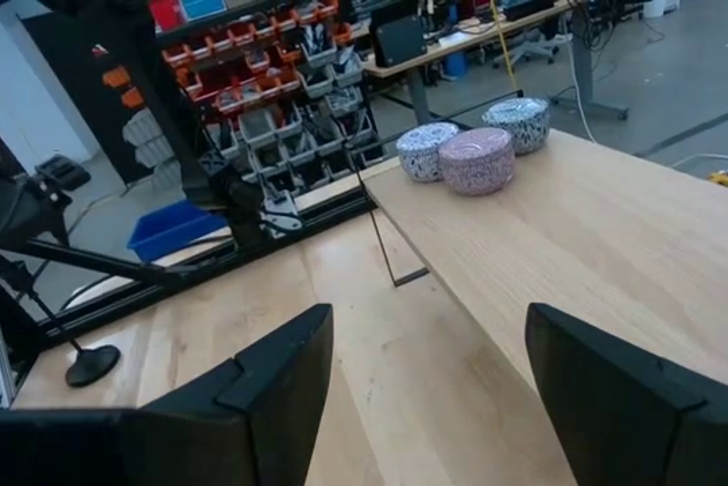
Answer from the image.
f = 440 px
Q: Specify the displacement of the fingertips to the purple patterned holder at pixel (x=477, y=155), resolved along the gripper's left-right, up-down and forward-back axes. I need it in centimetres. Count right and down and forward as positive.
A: [6.1, -0.1, 25.6]
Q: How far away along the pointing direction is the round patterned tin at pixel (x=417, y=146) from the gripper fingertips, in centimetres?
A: 31.6
